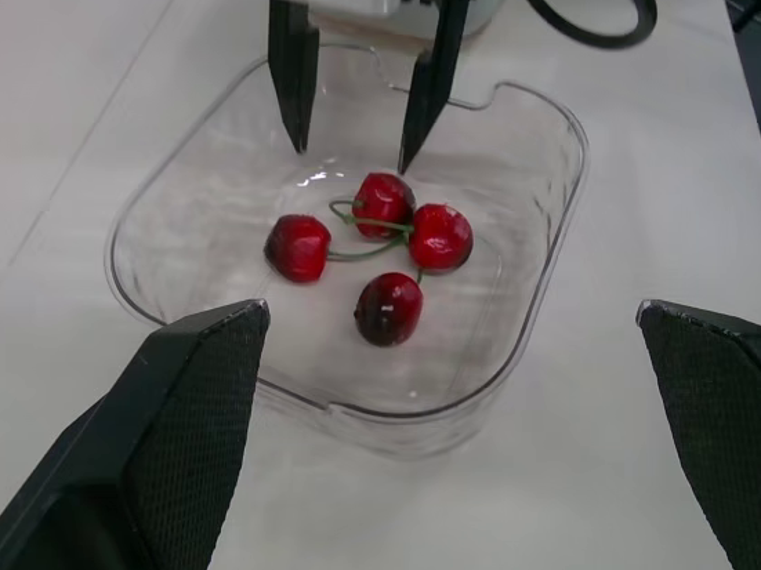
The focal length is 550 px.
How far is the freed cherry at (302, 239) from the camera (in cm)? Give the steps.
Physical size ≈ 3.0 cm
Opposite edges: (284, 276), (313, 218)
Apparent size = √((313 - 284)² + (276 - 218)²) = 65 px
Depth = focal length · physical size / apparent size = 550 · 3.0 / 65 = 25.4 cm
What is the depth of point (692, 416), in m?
0.084
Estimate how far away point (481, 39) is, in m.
0.345
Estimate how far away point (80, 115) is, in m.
0.328
